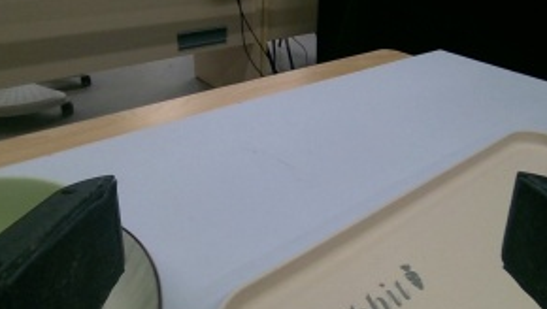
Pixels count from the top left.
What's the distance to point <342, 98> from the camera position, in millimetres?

Its depth is about 483 millimetres.

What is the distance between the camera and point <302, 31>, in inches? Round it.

The depth is 69 inches.

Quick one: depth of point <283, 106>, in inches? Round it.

Approximately 18 inches.

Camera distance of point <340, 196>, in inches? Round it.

12 inches from the camera.

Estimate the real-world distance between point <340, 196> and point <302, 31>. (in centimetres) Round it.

My estimate is 155 centimetres.

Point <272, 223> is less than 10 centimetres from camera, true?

No.

